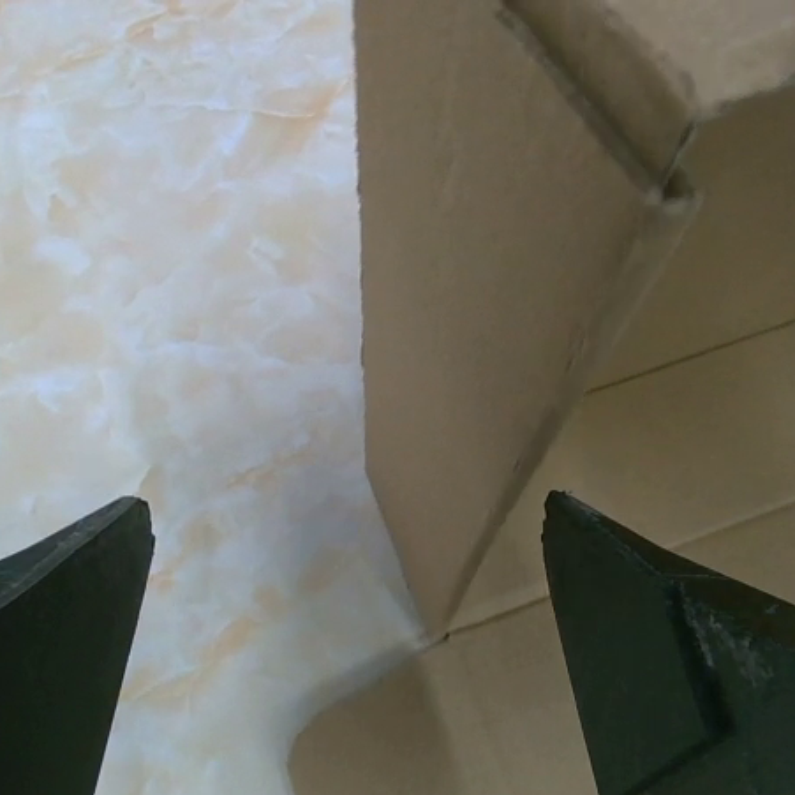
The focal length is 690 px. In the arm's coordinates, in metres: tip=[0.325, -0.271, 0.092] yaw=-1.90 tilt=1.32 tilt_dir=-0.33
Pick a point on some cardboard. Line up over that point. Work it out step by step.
Cardboard: at (630, 198)
Where the gripper would land: (344, 587)
Error right in the picture ~ 0.022 m
Error up in the picture ~ -0.011 m, ignoring height (the point only appears above the landing spot because of the viewpoint)
Picture right, in the arm's axes = (cos(yaw), sin(yaw)) = (cos(-1.90), sin(-1.90)) = (-0.323, -0.946)
Picture up, in the arm's axes = (-sin(yaw), cos(yaw)) = (0.946, -0.323)
Move = error right * picture right + error up * picture up = 0.022 * (-0.323, -0.946) + (-0.011) * (0.946, -0.323) = (-0.018, -0.017) m
New position = tip + move = (0.325, -0.271) + (-0.018, -0.017) = (0.307, -0.288) m
Length of the move = sqrt((-0.018)**2 + (-0.017)**2) = 0.025 m
Already lined up (within 0.02 m)? 0.025 >= 0.02, so no
